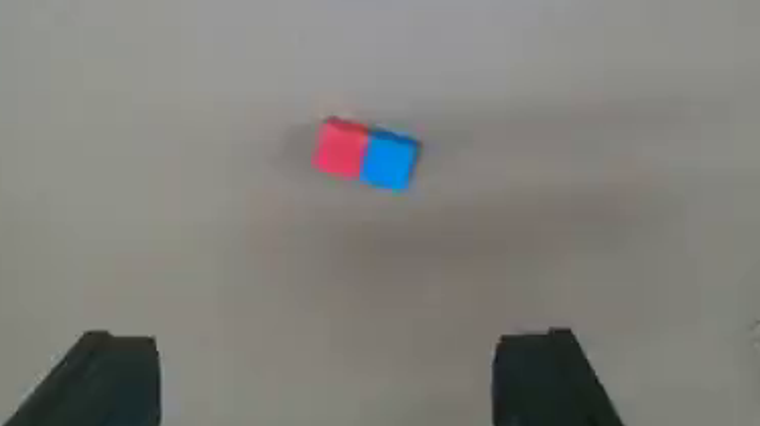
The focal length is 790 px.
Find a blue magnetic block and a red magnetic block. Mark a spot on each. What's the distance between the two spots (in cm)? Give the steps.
Blue magnetic block: at (391, 153), depth ≈ 57.6 cm
Red magnetic block: at (342, 140), depth ≈ 57.6 cm
Gap in the image plane ≈ 3.7 cm
Depth gap = 57.6 − 57.6 = 0.0 cm
Total distance = √(gap in the image plane² + depth gap²) = √(3.7² + 0.0²) = 3.7 cm
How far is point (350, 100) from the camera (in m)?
0.611
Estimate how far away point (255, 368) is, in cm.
64.7
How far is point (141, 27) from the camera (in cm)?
61.0
